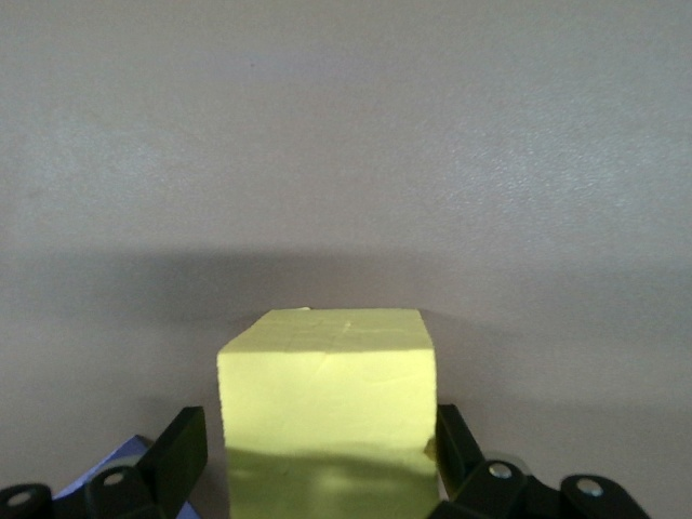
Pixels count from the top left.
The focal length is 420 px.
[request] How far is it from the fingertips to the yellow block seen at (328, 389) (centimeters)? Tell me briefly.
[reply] The yellow block seen at (328, 389) is located 5.2 cm from the end effector's fingertips.
